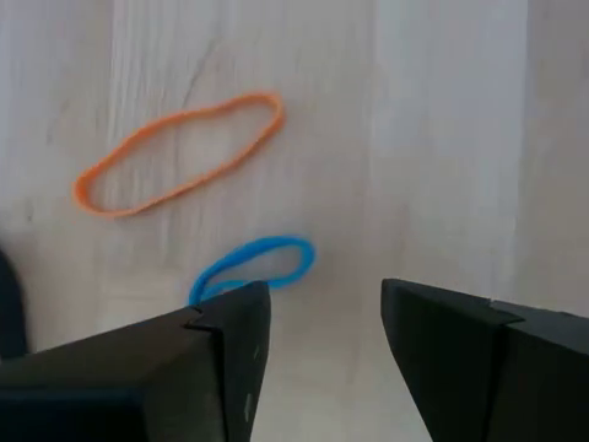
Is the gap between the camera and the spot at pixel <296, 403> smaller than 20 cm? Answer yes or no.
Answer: yes
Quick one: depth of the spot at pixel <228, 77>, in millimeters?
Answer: That's 137 mm.
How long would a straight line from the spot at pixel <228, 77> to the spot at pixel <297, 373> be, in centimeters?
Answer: 10.3 cm or so.
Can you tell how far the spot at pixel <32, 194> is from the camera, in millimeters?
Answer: 146 mm, roughly.
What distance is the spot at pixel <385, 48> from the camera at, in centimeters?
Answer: It's 13.1 cm away.
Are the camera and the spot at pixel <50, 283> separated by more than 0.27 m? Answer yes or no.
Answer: no
